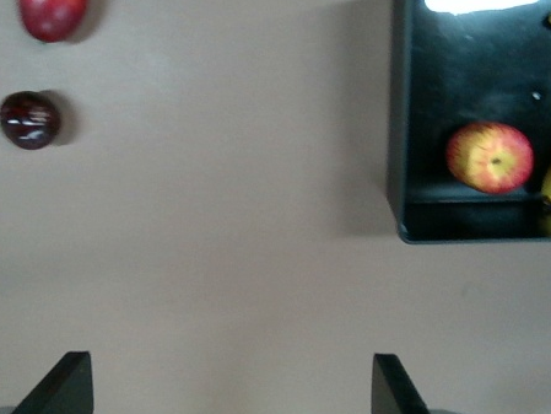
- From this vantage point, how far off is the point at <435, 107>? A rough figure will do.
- 50 cm.
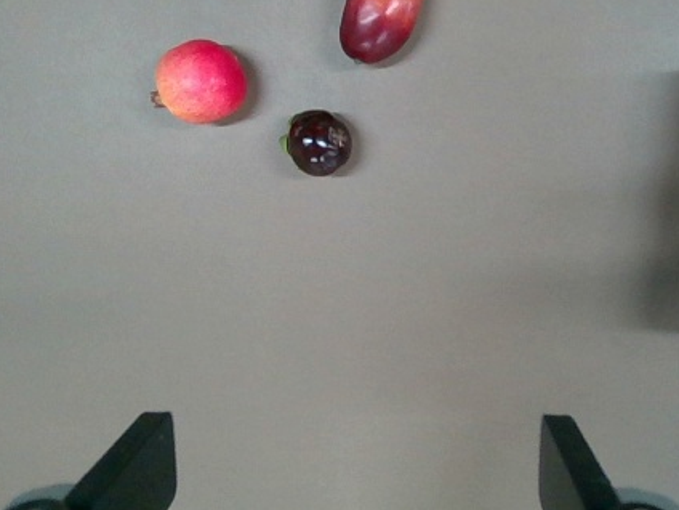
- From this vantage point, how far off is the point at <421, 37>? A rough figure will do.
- 57 cm.
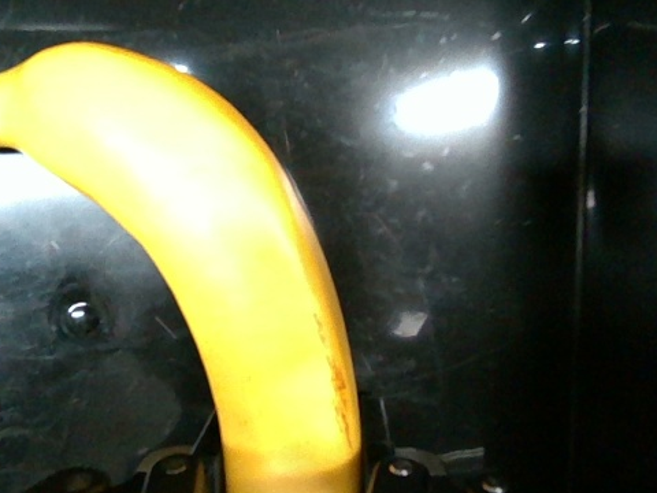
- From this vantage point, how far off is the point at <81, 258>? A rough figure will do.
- 15 cm.
